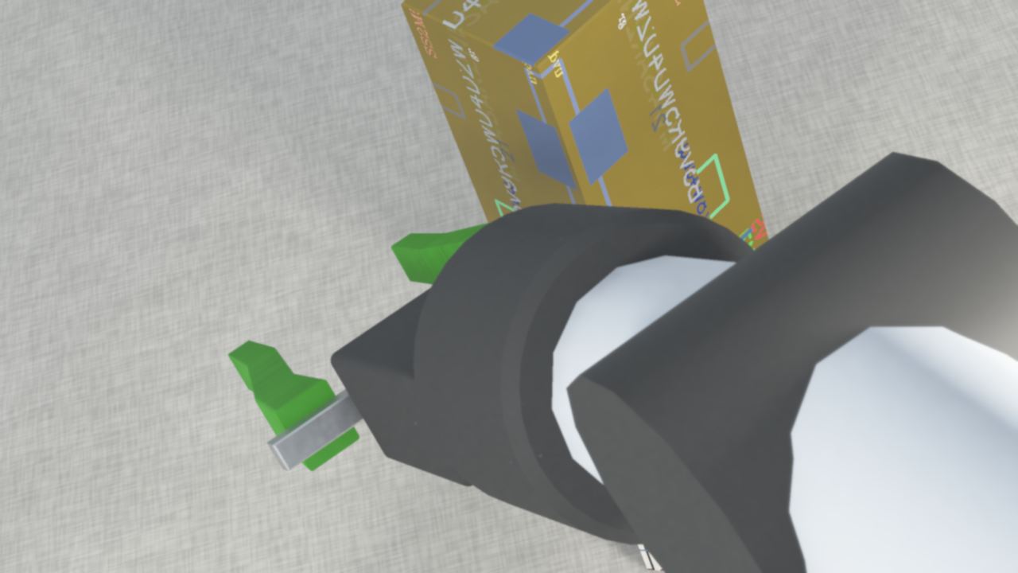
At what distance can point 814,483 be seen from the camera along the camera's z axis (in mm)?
361

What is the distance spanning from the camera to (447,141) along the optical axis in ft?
3.175

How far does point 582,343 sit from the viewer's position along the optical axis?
45.0 centimetres

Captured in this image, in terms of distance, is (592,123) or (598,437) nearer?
(598,437)

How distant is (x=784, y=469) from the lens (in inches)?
14.47

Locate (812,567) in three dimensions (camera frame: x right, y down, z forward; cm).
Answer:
(5.1, 4.7, 36.6)

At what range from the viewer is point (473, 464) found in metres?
0.491

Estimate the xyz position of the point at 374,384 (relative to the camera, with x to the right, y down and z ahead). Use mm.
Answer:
(-33, 24, 533)

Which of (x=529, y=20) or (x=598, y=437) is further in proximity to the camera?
(x=529, y=20)

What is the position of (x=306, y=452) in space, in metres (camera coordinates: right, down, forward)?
(-0.052, 0.043, 0.560)

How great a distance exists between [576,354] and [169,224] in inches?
21.99

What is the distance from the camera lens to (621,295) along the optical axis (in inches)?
17.66

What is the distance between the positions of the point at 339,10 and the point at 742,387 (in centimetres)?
70.9

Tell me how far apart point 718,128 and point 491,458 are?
0.315 m

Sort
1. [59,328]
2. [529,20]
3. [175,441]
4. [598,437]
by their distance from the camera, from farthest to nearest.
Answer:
[59,328], [175,441], [529,20], [598,437]

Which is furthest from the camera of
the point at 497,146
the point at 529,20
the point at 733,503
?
the point at 497,146

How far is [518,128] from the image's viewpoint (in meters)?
0.731

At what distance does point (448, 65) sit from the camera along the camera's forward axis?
73.8 centimetres

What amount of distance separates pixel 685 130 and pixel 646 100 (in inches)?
1.06

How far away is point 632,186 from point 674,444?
0.382 meters

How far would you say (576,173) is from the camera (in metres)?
0.722

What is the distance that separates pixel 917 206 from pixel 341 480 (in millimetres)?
487
